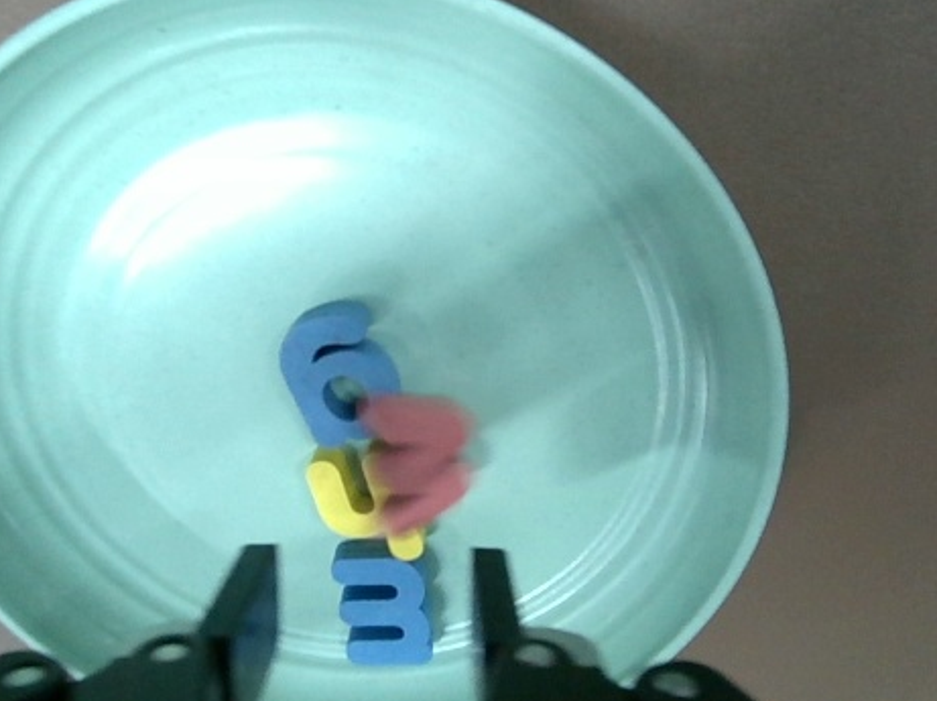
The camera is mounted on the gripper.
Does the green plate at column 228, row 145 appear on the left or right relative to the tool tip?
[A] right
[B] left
B
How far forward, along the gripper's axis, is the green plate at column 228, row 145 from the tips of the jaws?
13mm
